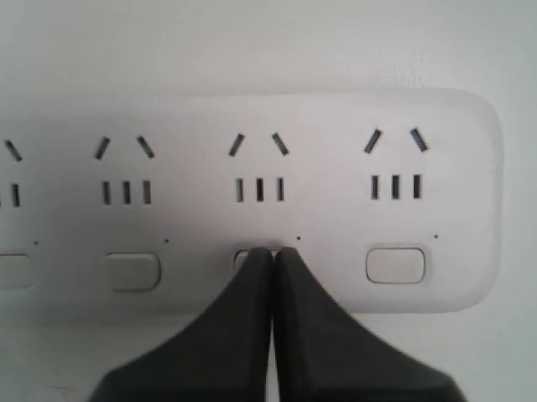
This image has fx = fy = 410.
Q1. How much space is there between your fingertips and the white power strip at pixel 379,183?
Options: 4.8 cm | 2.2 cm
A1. 4.8 cm

